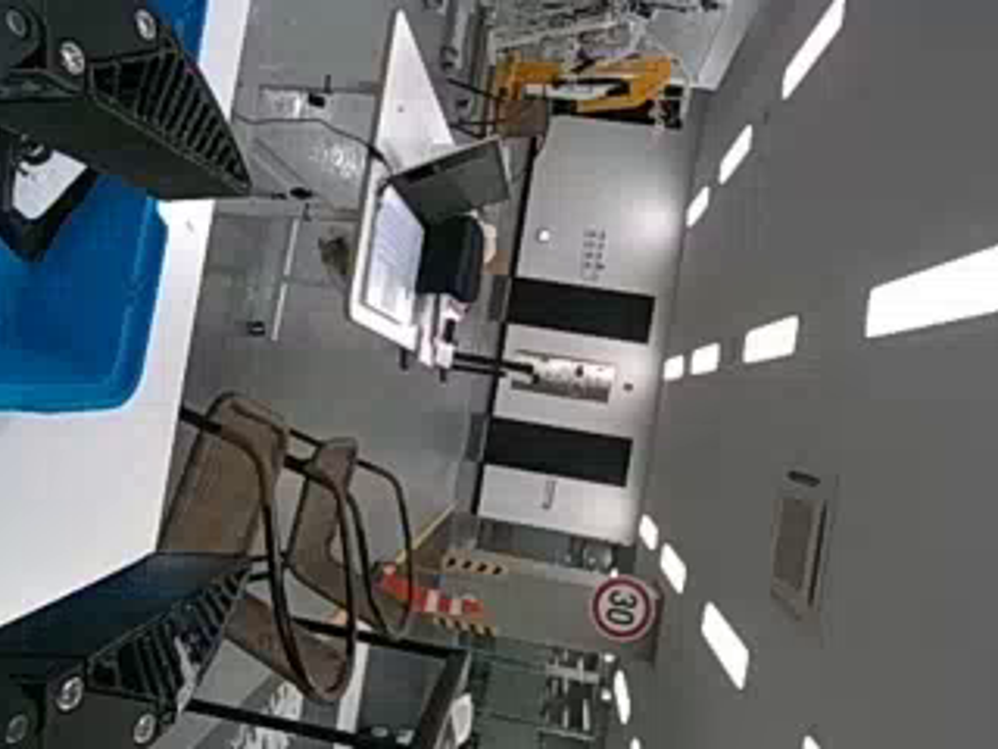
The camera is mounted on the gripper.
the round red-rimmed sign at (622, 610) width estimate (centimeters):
44
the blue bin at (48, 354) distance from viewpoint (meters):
0.41
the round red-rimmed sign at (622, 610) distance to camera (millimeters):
4830
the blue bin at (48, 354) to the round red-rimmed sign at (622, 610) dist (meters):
4.89
